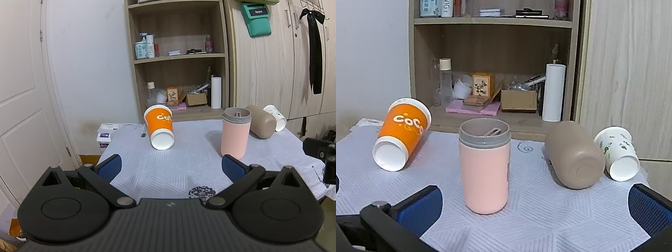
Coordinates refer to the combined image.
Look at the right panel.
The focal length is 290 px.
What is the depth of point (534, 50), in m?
1.036
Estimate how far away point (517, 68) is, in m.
1.062
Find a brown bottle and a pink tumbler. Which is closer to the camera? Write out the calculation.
Brown bottle: at (574, 154), depth ≈ 40.2 cm
Pink tumbler: at (484, 171), depth ≈ 32.6 cm
Comparison: 32.6 < 40.2
Closer to the camera: pink tumbler
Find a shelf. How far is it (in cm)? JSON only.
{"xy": [495, 20], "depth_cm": 76.0}
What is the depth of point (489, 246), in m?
0.303
